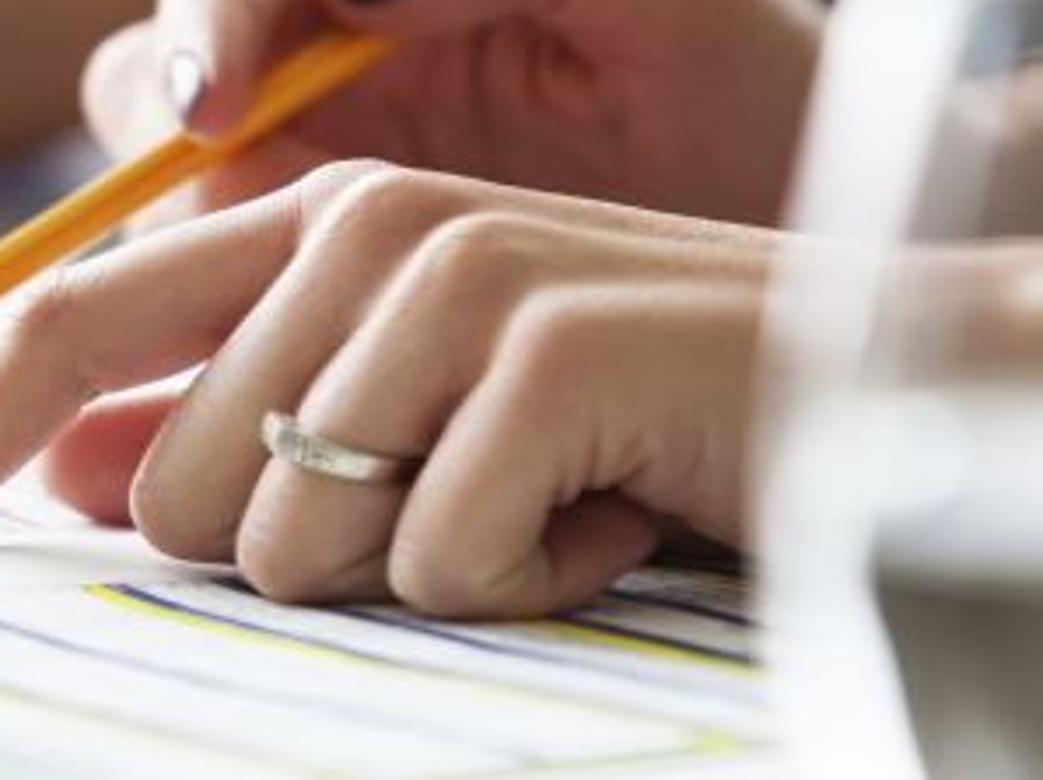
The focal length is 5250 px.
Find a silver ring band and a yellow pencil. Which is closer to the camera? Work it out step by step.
Silver ring band: pixel (330, 456), depth ~ 65.4 cm
Yellow pencil: pixel (190, 159), depth ~ 74.4 cm
Comparison: 65.4 < 74.4
Closer to the camera: silver ring band
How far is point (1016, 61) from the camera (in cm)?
53.5
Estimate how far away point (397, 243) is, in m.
0.663
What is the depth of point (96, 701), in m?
0.622
